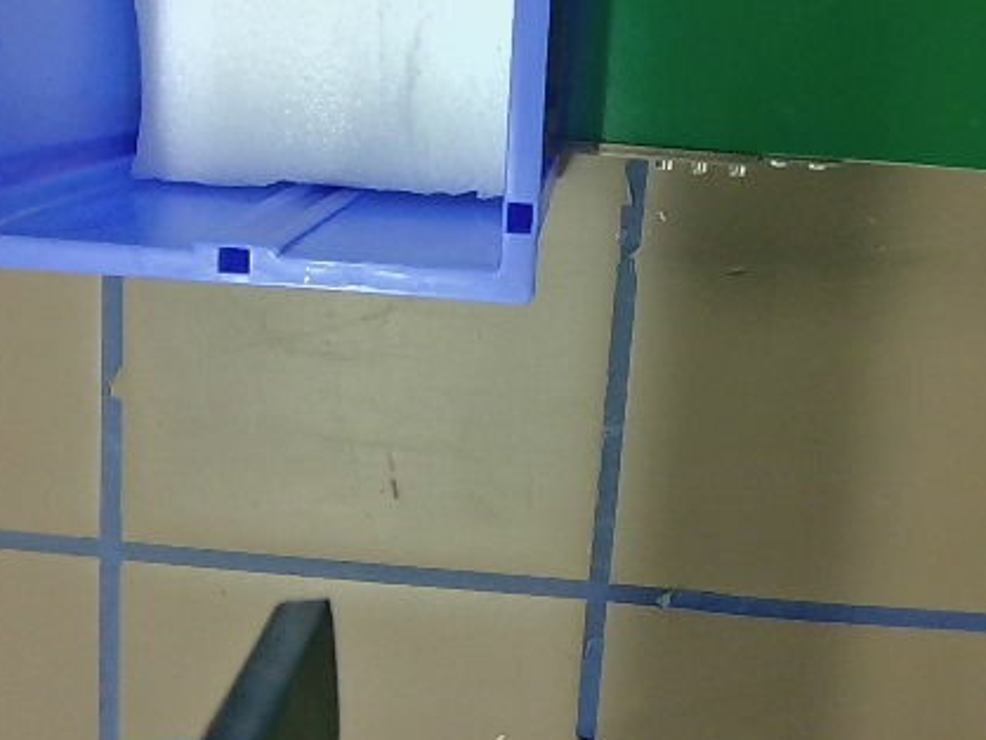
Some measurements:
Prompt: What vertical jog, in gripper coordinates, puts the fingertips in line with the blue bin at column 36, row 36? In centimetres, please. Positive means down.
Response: -10.0

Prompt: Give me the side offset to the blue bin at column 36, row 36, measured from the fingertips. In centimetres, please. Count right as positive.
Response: -21.0

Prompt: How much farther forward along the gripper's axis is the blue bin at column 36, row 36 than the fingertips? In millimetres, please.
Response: 248

